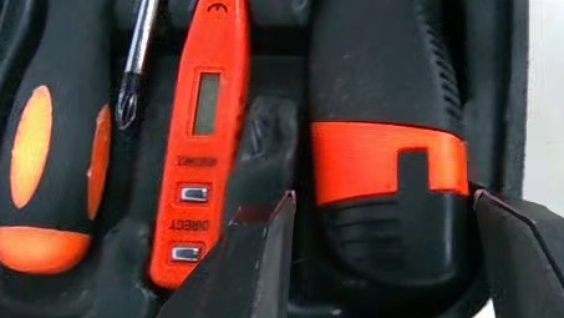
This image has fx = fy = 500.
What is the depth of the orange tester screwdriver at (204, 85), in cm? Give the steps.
Real size ~ 1.7 cm
Edge pixels: (176, 81), (247, 91)
Size in pixels = sqrt((247 - 176)**2 + (91 - 81)**2) = 72 px
Depth = focal length * real size / size in pixels = 500 * 1.7 / 72 = 11.8 cm
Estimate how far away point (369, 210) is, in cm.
10.2
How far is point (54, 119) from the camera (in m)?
0.117
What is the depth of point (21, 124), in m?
0.116
